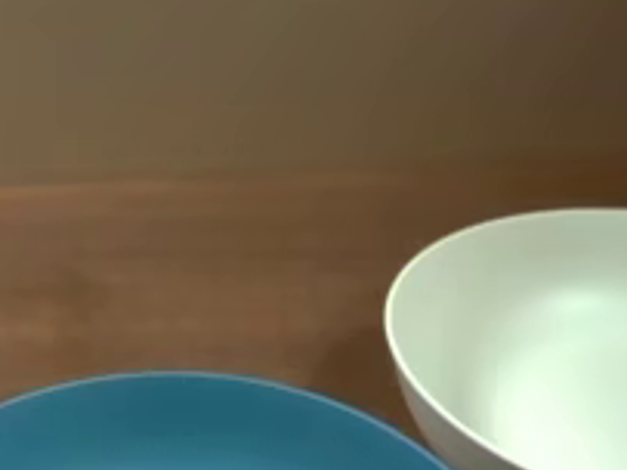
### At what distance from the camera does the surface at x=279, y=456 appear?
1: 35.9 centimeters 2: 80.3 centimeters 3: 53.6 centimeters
1

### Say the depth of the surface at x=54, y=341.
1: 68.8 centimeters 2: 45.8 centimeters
2

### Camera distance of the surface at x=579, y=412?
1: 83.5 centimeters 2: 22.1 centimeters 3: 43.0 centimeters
3

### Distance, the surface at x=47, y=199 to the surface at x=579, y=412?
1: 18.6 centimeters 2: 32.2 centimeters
2

